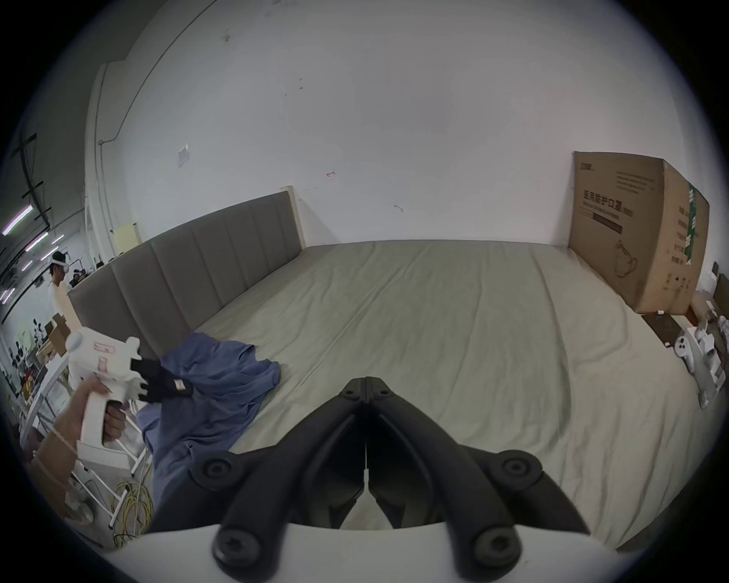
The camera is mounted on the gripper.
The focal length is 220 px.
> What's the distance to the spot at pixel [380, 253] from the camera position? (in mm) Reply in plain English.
The depth is 922 millimeters.
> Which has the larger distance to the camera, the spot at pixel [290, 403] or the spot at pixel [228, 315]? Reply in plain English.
Farther: the spot at pixel [228, 315]
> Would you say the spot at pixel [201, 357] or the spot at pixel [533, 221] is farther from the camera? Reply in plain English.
The spot at pixel [533, 221], I'd say.
